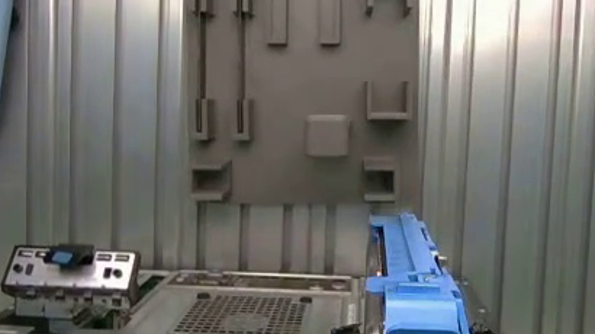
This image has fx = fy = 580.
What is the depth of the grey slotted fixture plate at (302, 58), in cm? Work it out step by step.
Real size ~ 20.3 cm
Edges: (186, 84), (417, 84)
Apparent size = 417 - 186 = 231 px
Distance = focal length * real size / apparent size = 580 * 20.3 / 231 = 51.0 cm
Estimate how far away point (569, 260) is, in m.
0.537
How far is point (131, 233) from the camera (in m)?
0.530
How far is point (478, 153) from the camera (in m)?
0.531
